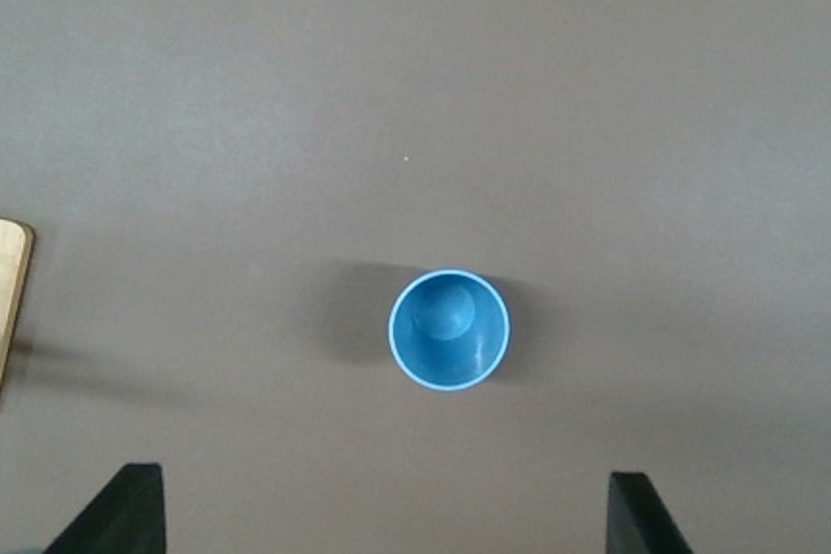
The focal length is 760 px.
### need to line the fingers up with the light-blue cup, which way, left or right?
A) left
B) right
B) right

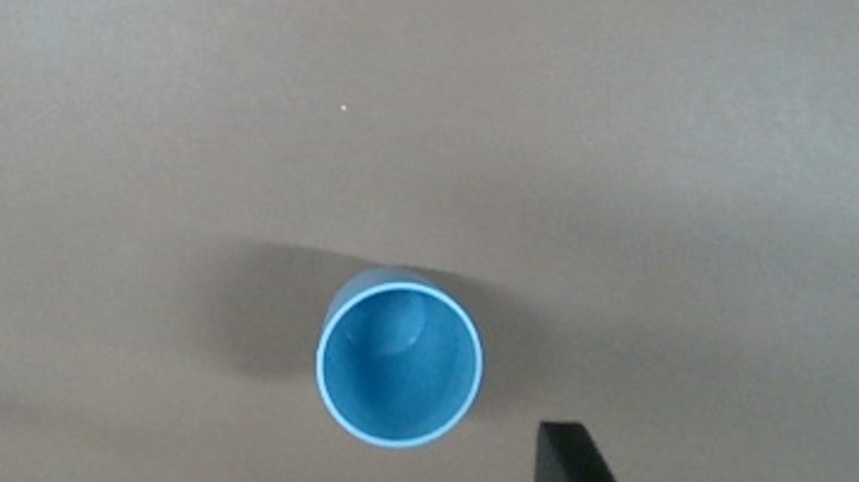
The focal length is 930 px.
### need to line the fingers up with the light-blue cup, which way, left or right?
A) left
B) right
B) right

